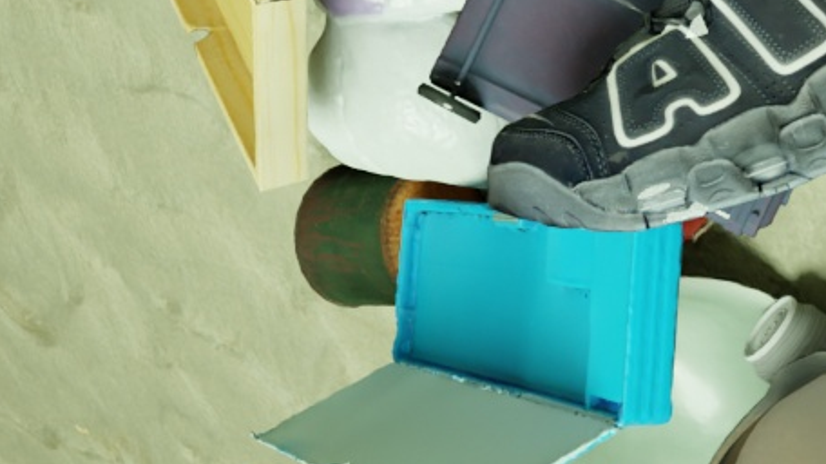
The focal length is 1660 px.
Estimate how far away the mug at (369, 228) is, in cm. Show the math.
Opposite edges: (301, 199), (482, 199)
True size: about 10.4 cm
Size in pixels = 482 - 301 = 181 px
Depth = focal length * true size / size in pixels = 1660 * 10.4 / 181 = 95.4 cm
